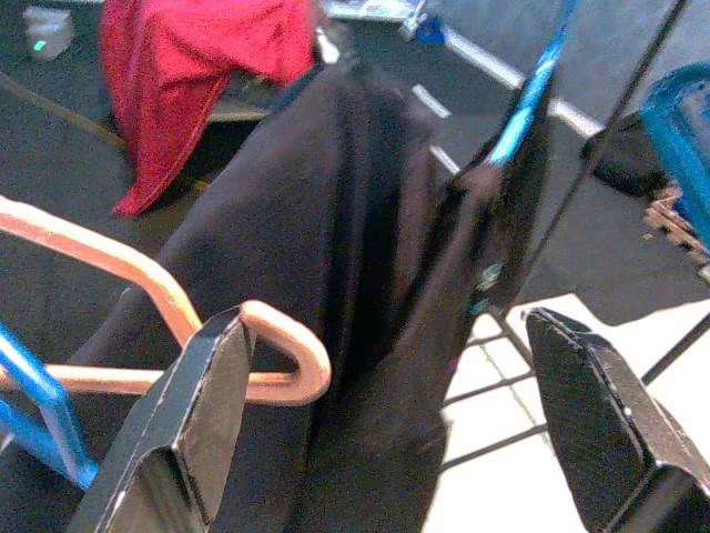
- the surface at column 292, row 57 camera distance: 1.08m
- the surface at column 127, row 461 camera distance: 0.06m
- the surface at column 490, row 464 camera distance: 0.87m
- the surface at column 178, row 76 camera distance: 1.04m
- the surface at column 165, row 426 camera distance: 0.07m
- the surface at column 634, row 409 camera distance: 0.07m
